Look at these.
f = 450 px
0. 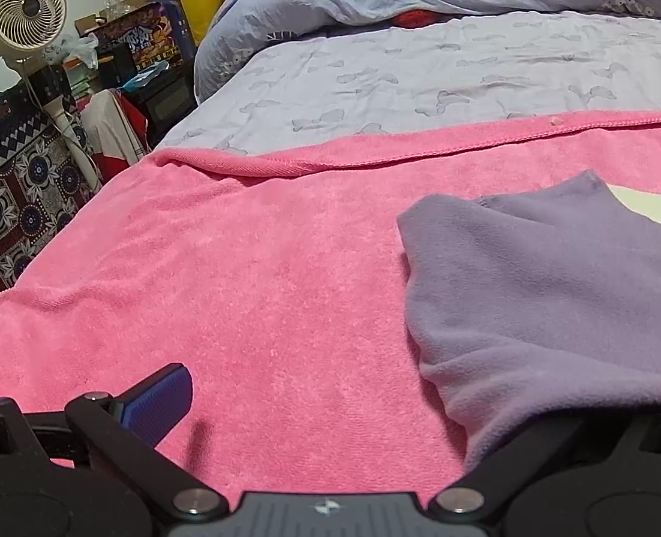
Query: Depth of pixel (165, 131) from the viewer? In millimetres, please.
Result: Roughly 1591 millimetres from the viewpoint.
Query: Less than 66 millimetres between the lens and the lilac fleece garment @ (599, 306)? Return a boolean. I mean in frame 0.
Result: false
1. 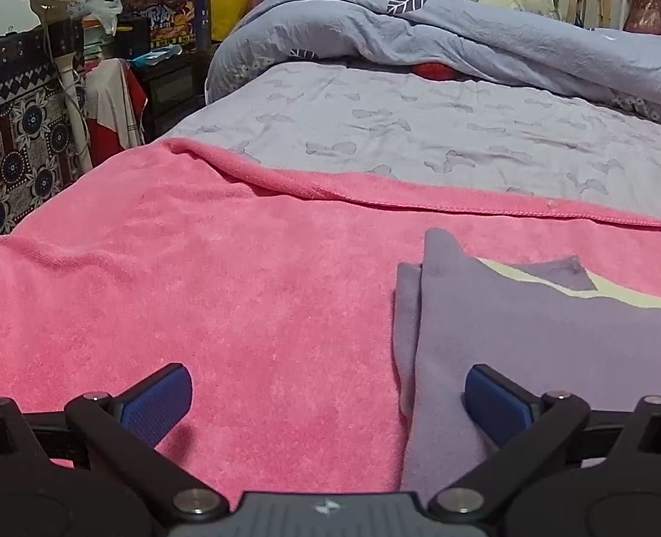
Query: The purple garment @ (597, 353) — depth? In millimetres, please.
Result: Its depth is about 183 millimetres.
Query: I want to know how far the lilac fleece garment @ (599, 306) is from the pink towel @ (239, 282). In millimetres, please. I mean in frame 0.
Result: 169 millimetres or so.
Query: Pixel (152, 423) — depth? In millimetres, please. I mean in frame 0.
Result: Depth: 113 millimetres.
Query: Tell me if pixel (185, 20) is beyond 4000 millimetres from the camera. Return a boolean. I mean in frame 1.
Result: false
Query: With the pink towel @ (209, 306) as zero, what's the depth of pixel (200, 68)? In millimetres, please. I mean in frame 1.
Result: Pixel (200, 68) sits 1511 millimetres further back.
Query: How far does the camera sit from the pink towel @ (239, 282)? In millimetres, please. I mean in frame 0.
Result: Somewhere near 230 millimetres.
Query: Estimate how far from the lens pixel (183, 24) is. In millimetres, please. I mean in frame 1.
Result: About 1545 millimetres.
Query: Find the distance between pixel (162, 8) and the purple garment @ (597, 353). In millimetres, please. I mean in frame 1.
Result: That's roughly 1818 millimetres.
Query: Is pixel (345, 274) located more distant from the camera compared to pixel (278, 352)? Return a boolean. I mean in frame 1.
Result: true
